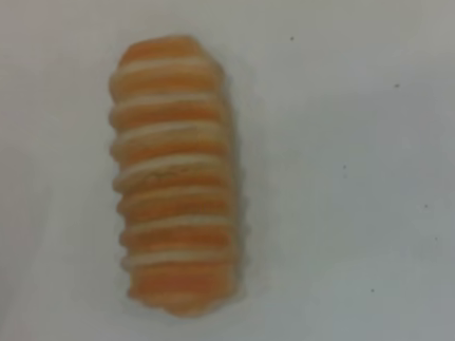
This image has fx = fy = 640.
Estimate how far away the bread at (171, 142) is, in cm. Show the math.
True size ~ 14.7 cm
Edges: (165, 37), (181, 315)
Size in the image = sqrt((181 - 165)**2 + (315 - 37)**2) = 278 px
Depth = focal length * true size / size in the image = 640 * 14.7 / 278 = 33.8 cm
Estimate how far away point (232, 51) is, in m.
0.363
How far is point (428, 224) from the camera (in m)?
0.314
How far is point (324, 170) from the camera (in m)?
0.334
